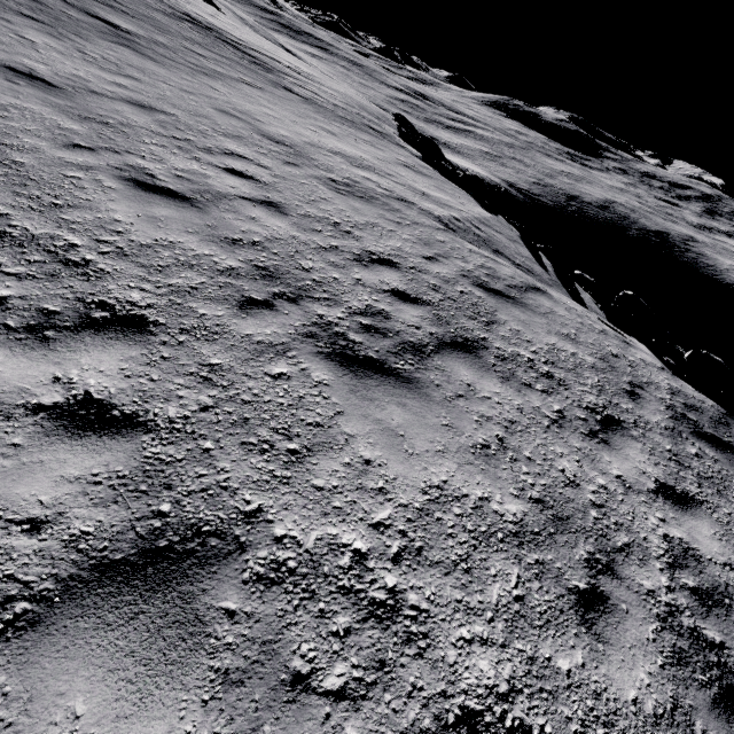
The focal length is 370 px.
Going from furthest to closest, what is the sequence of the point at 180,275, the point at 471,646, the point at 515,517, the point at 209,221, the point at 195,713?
the point at 209,221
the point at 180,275
the point at 515,517
the point at 471,646
the point at 195,713

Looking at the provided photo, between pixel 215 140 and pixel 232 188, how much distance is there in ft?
8.18

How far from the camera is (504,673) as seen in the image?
228cm

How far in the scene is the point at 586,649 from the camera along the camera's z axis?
2.57 m

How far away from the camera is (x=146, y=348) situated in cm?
315

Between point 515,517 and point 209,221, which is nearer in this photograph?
point 515,517

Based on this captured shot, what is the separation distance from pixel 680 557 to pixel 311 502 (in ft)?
12.0

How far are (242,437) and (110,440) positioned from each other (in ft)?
2.79

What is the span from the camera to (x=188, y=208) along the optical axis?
5.20m

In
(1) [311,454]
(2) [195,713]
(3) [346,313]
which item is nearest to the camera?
(2) [195,713]

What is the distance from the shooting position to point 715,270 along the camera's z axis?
7012 cm

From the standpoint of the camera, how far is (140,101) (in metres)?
7.79

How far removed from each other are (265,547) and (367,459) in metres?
1.07

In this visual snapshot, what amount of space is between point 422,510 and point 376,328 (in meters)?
2.38

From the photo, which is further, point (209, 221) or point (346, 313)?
point (209, 221)

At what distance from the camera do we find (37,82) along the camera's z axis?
650 cm

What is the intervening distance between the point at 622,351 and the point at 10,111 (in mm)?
10913

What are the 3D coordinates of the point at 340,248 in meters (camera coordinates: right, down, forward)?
(-0.44, -1.93, 5.98)

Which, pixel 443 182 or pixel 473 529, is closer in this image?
pixel 473 529

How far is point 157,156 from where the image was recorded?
20.1ft

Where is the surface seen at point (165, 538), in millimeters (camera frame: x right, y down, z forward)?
(-1194, 1017, 2178)

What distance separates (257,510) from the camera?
8.13 feet

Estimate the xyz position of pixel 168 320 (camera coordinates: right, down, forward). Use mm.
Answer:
(-1883, -440, 3473)
